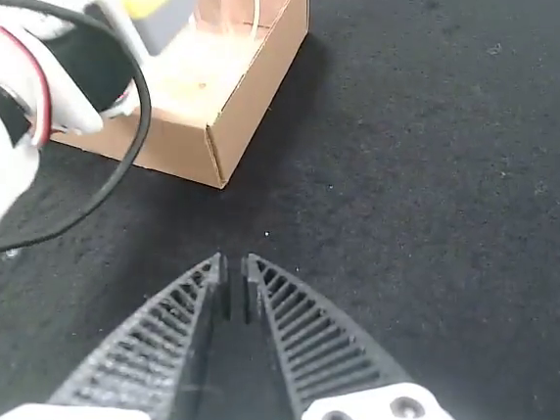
Q1. From where this photo was taken, how far away is the surface at (263, 96)? Roughly is fine. Tell me briefly.
A1. From where the picture was taken, the surface at (263, 96) is about 27 centimetres away.

Q2. What's the depth of the surface at (210, 23) in this frame? Roughly is fine. Tell me briefly.
A2. In this image, the depth of the surface at (210, 23) is roughly 31 centimetres.

Q3. I'm checking: the surface at (402, 118) further than 20 centimetres from the camera? (Y/N)
A3. Y

Q4. What's the z-distance of the surface at (199, 201) from the camera? Roughly is fine. Tell me briefly.
A4. From the viewpoint of this photo, the surface at (199, 201) is 25 centimetres away.

Q5. Please tell me the depth of the surface at (68, 143) as seen from the camera. Roughly is fine. Tell me briefly.
A5. Looking through the camera, the surface at (68, 143) is about 28 centimetres away.

Q6. What's the depth of the surface at (283, 222) in this frame? Roughly is fine. Tell me briefly.
A6. In this image, the depth of the surface at (283, 222) is roughly 24 centimetres.

Q7. How far away from the viewer does the surface at (260, 135) sit? Roughly is fine. Tell me briefly.
A7. The depth of the surface at (260, 135) is 28 centimetres.

